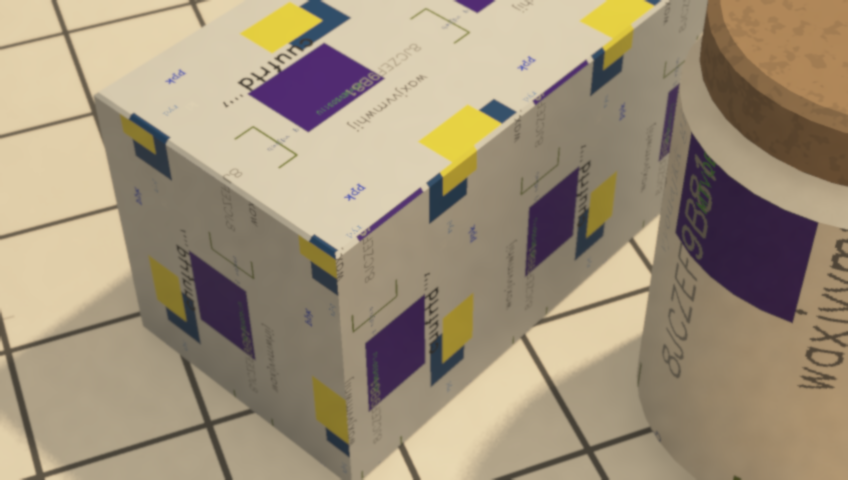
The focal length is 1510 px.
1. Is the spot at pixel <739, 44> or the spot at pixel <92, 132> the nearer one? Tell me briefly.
The spot at pixel <739, 44> is the nearer one.
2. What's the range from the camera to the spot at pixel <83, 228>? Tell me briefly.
Maybe 0.379 meters.
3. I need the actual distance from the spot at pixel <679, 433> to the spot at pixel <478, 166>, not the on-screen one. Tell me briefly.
approx 0.072 meters
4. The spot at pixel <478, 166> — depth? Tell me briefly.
Close to 0.296 meters.
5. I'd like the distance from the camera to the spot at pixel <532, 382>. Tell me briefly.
The camera is 0.344 meters from the spot at pixel <532, 382>.
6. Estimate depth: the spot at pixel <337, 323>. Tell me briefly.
Around 0.286 meters.
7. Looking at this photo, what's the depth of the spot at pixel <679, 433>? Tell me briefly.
Roughly 0.315 meters from the viewpoint.
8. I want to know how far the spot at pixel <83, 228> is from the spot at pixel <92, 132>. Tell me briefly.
I'd say 0.036 meters.
